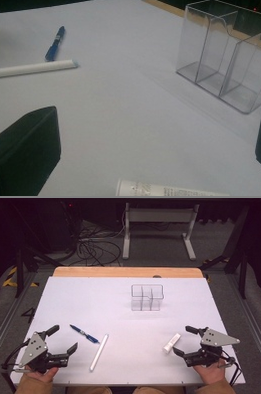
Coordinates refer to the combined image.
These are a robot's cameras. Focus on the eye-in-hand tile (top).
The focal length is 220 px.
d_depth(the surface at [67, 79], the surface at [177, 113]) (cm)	5.0
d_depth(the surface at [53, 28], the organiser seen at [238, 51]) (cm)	22.5
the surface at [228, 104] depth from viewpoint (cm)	28.9
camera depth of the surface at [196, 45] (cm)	29.4
